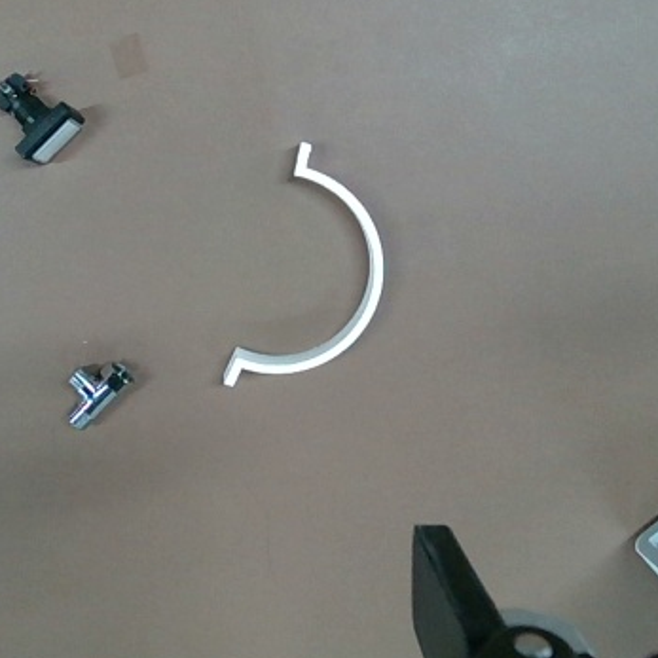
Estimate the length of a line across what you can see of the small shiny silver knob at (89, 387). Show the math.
True size: about 3.7 cm
Opposite edges: (74, 371), (107, 405)
Size in pixels = sqrt((107 - 74)^2 + (405 - 371)^2) = 47 px
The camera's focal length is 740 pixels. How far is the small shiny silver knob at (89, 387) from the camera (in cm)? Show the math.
Depth = focal length * true size / size in pixels = 740 * 3.7 / 47 = 58.3 cm
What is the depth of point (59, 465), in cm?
59.2
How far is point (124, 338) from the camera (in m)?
0.581
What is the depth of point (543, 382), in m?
0.586
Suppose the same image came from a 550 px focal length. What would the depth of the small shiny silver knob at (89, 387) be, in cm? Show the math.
Depth = focal length * true size / size in pixels = 550 * 3.7 / 47 = 43.3 cm
